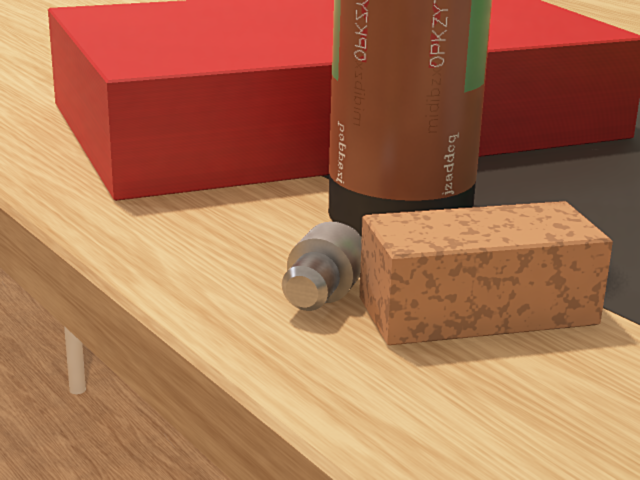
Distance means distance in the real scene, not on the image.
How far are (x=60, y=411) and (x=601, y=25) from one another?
4.935 ft

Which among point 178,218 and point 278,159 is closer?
point 178,218

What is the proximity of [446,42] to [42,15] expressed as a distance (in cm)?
39.2

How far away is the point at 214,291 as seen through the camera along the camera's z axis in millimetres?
311

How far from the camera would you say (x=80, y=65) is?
39.9 centimetres

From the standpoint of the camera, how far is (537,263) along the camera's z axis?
0.283m

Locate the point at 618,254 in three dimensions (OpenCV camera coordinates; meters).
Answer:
(0.096, 0.005, 0.342)

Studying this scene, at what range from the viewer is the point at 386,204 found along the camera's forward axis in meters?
0.341

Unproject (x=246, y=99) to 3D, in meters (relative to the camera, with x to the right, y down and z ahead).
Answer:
(-0.026, -0.050, 0.376)

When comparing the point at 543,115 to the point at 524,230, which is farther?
the point at 543,115

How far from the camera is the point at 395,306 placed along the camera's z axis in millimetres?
278

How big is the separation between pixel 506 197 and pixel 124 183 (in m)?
0.137

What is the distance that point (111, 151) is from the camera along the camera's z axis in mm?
364

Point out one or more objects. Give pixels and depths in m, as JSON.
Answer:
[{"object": "box", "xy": [272, 86], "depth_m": 0.378}]

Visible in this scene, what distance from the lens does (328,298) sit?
0.305m

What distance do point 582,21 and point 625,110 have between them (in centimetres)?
4.5

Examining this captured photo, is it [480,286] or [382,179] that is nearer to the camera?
[480,286]

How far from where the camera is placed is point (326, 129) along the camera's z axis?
1.289 feet
